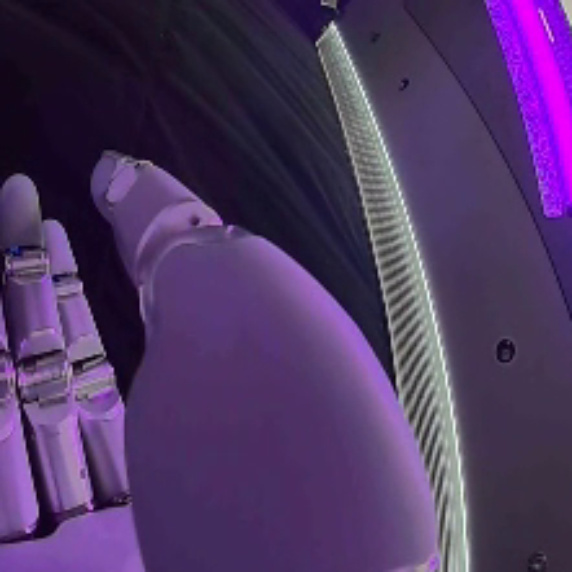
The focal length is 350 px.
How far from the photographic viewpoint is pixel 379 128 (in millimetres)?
2130

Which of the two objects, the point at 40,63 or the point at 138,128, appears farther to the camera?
the point at 138,128

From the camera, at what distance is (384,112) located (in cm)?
214.1

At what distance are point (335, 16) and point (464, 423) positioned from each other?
2.849 m

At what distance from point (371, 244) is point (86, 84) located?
4.946 ft

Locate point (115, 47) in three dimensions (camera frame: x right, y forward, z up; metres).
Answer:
(-0.408, 0.759, 0.514)

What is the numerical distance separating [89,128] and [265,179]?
62.6 centimetres

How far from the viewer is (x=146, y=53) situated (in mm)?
861

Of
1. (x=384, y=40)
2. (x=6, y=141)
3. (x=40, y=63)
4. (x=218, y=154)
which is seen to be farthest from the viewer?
(x=384, y=40)

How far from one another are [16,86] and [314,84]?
2090 mm

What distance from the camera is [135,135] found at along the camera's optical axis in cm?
70.0

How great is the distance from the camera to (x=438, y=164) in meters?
1.737

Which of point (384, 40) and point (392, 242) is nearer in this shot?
point (392, 242)

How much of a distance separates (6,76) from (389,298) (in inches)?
63.05

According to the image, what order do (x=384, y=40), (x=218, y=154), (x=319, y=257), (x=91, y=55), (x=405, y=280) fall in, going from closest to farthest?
1. (x=91, y=55)
2. (x=218, y=154)
3. (x=319, y=257)
4. (x=405, y=280)
5. (x=384, y=40)

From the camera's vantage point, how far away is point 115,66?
0.730 metres

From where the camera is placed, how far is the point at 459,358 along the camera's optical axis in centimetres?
137.3

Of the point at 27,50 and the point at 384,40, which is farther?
the point at 384,40

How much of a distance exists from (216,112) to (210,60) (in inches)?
10.18

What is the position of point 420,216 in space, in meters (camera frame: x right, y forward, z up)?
(0.676, 1.728, 0.269)

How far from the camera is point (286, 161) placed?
1323 millimetres

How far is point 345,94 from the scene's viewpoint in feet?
8.035

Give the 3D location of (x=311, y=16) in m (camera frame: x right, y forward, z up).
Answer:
(0.358, 2.892, 1.904)
